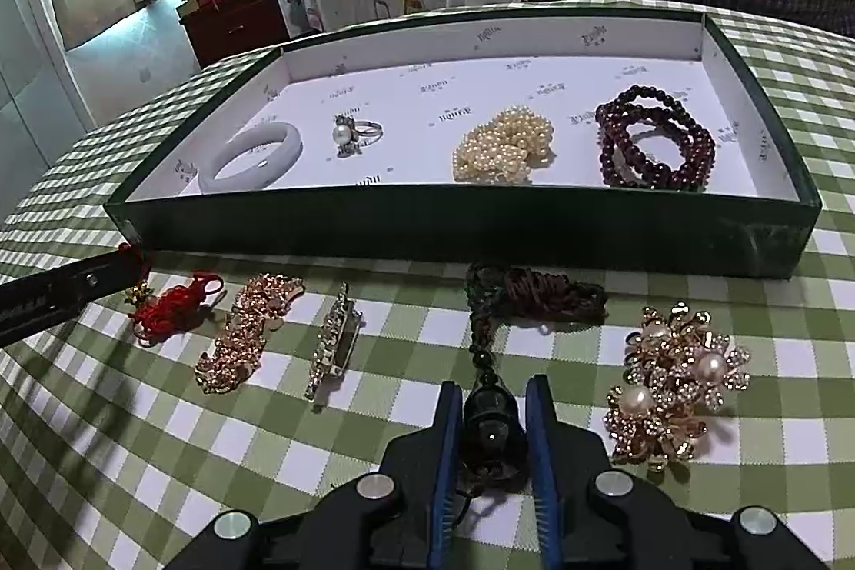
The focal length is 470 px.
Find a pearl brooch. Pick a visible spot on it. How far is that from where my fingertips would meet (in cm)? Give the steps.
Where the fingertips would meet: pixel (494, 409), depth ≈ 12.9 cm
Pearl brooch: pixel (511, 145), depth ≈ 19.4 cm
Forward = object depth - fingertip depth = 19.4 - 12.9 = 6.5 cm
Right of the fingertips ≈ 0.8 cm
Down from the fingertips ≈ -9.3 cm
Straight-line distance = √(forward² + right² + down²) = √(6.5² + 0.8² + (-9.3)²) = 11.4 cm
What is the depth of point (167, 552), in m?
0.100
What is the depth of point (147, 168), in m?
0.215
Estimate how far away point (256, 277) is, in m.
0.179
